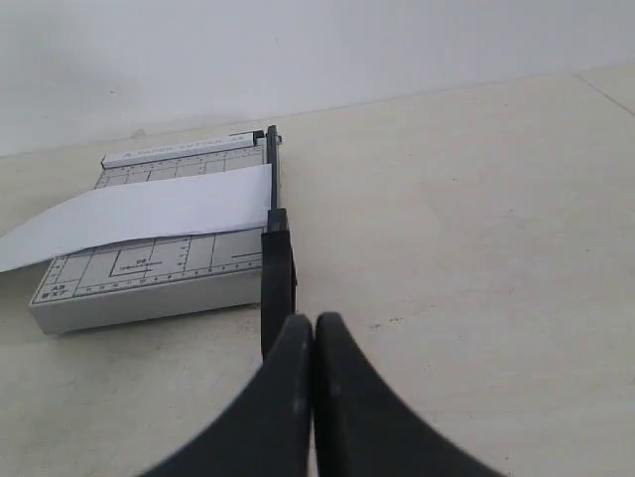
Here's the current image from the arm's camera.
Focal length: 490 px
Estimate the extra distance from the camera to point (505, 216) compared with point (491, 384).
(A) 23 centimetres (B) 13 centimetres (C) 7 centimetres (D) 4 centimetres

B

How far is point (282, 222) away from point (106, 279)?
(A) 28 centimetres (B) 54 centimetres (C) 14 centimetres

C

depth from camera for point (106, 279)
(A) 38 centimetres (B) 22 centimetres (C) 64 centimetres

A

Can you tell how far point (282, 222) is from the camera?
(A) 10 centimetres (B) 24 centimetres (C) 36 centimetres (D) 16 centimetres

C

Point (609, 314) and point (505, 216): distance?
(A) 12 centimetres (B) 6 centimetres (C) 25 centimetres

A

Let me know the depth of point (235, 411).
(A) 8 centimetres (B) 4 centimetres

A

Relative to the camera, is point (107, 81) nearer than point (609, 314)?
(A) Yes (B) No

B

